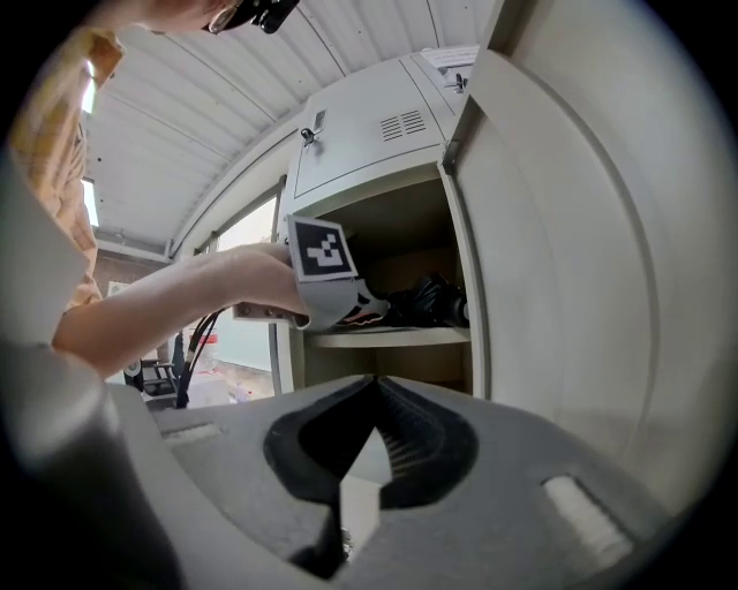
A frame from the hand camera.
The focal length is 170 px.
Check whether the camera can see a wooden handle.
no
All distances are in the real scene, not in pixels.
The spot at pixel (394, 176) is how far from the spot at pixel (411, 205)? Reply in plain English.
The distance of the spot at pixel (411, 205) from the spot at pixel (394, 176) is about 0.102 meters.
